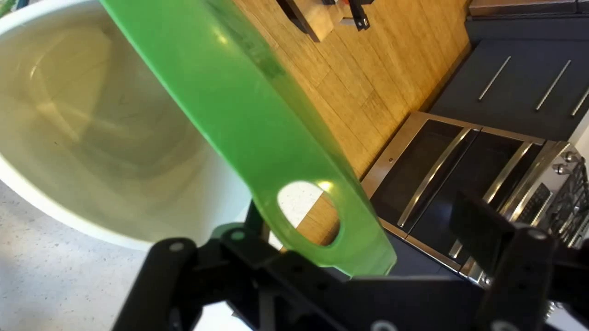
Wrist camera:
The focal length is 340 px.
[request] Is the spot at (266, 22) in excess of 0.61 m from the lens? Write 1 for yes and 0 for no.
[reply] 1
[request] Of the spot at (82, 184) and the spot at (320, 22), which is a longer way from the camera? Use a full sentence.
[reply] Out of the spot at (82, 184) and the spot at (320, 22), the one further from the camera is the spot at (320, 22).
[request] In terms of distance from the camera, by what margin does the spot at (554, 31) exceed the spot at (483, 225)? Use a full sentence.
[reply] The distance from the camera to the spot at (554, 31) minus the distance to the spot at (483, 225) comes out to 1.755 m.
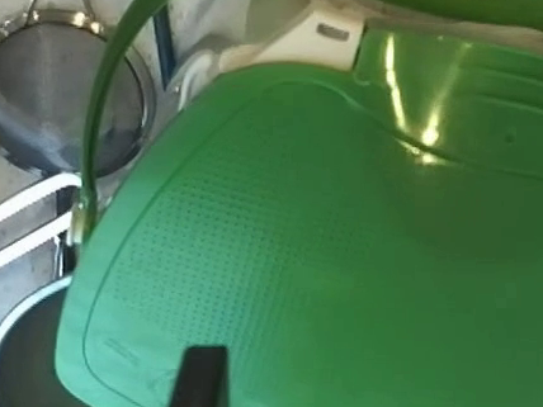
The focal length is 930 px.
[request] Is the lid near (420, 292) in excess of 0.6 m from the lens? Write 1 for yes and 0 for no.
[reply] 0
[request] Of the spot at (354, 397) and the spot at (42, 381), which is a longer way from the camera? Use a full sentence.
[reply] Out of the spot at (354, 397) and the spot at (42, 381), the one further from the camera is the spot at (42, 381).
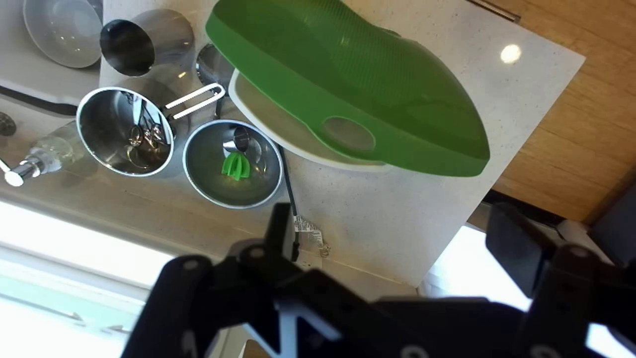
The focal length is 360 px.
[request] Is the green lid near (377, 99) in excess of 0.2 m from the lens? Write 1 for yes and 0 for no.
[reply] 1
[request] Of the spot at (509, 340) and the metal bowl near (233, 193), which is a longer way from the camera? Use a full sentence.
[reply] Out of the spot at (509, 340) and the metal bowl near (233, 193), the one further from the camera is the metal bowl near (233, 193).
